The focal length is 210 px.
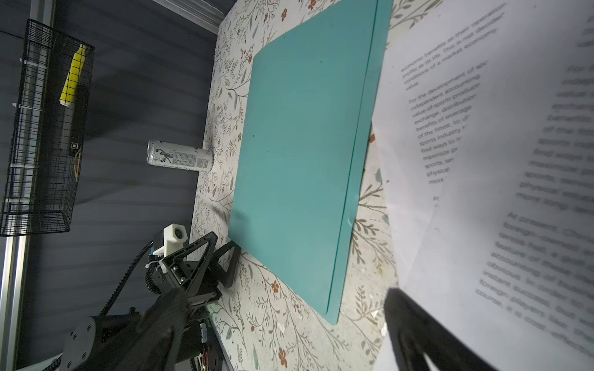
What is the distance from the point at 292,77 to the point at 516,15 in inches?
8.67

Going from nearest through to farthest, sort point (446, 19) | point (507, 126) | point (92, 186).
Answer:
point (507, 126) → point (446, 19) → point (92, 186)

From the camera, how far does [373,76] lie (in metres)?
0.190

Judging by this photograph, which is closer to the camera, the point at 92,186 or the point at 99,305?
the point at 92,186

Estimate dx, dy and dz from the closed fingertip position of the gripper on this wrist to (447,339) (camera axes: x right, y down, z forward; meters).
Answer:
(0.050, -0.005, -0.031)

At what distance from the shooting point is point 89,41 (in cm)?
51.9

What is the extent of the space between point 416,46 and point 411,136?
2.62 inches

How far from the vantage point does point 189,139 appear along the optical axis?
26.67 inches

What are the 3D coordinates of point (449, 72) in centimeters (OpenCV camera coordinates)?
(11.2, -6.9, 14.2)

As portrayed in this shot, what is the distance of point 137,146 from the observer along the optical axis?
0.603 metres

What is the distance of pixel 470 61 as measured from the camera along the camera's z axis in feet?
0.437

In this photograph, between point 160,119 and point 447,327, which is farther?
point 160,119

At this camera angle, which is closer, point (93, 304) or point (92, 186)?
point (92, 186)

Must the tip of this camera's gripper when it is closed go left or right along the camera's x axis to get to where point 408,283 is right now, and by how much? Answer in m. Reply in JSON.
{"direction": "right", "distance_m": 0.089}

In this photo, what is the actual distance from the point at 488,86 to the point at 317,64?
0.570 feet

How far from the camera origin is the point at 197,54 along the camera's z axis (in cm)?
66.4

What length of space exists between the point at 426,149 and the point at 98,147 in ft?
2.387

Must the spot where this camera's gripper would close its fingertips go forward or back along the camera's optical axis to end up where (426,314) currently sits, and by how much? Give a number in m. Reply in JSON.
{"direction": "back", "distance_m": 0.020}

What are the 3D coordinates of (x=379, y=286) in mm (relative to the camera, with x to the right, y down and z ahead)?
(75, 80, 168)

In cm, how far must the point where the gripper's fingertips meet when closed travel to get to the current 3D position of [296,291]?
16.7

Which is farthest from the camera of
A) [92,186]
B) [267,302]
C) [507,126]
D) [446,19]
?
[92,186]

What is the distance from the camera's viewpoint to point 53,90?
488 mm

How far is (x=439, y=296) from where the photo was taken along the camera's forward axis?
0.441 ft

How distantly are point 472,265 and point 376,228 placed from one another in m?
0.062

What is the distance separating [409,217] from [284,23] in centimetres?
32.7

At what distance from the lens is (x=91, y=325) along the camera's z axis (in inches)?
10.12

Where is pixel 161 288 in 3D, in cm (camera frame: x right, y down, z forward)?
(-17.5, 14.2, 29.2)
